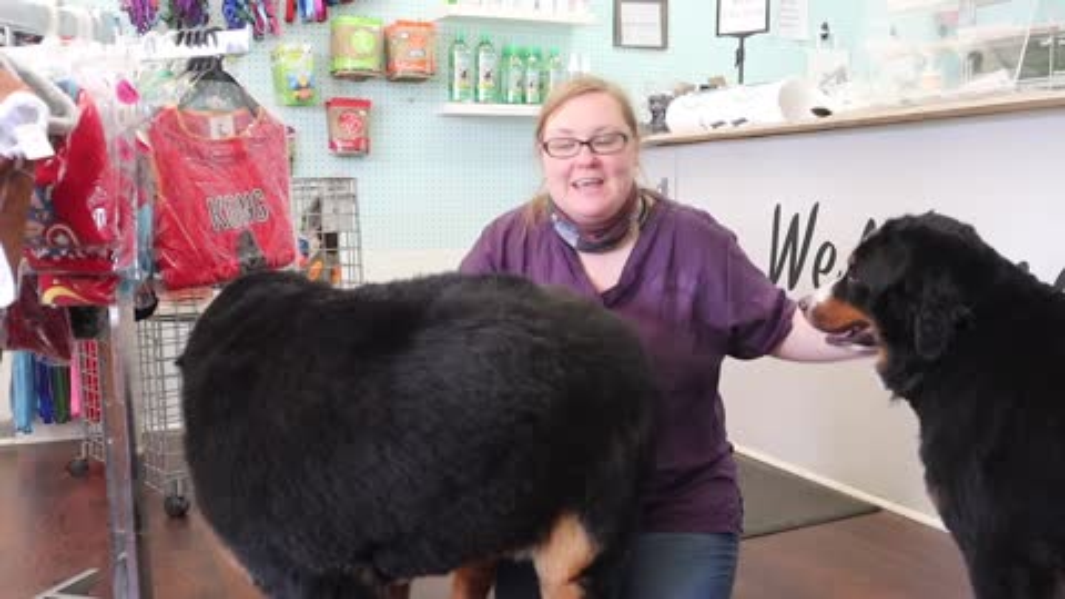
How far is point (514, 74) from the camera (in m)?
4.141
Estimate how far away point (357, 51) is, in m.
3.787
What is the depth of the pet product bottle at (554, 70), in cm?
425.0
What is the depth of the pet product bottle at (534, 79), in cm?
418.0
